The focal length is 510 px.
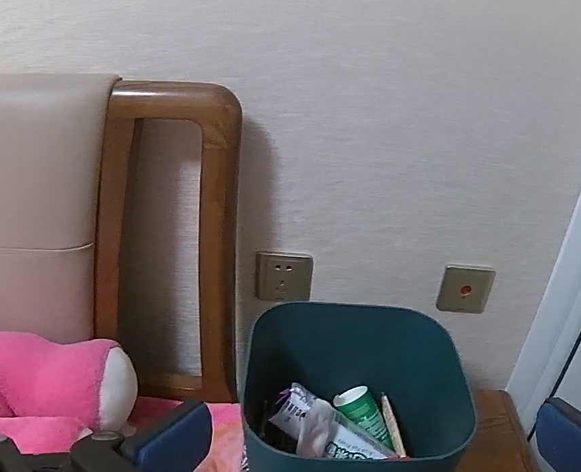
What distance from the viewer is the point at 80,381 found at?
2.037 feet

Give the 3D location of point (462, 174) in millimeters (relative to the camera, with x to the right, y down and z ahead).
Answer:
(245, -92, 697)

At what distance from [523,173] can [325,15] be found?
36.4 cm

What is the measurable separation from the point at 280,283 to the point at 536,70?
50.2 centimetres

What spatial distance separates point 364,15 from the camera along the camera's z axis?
0.611 m

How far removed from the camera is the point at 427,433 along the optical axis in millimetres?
558

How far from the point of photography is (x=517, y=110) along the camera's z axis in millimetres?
648

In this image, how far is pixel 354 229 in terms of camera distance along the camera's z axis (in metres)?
0.747

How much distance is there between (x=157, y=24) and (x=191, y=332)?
462 mm

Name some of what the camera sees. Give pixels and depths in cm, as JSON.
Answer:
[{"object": "thin wooden stick", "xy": [392, 424], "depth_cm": 62.7}, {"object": "crumpled white wrapper", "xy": [313, 420], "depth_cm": 58.5}, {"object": "wooden nightstand", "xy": [506, 441], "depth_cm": 74.7}]

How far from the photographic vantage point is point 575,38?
0.593 metres

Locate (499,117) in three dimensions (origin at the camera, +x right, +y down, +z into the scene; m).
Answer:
(0.287, -0.173, 0.656)

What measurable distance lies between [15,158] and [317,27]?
0.442 m

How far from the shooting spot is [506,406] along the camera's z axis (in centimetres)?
81.9

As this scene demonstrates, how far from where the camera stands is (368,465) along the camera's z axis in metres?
0.437
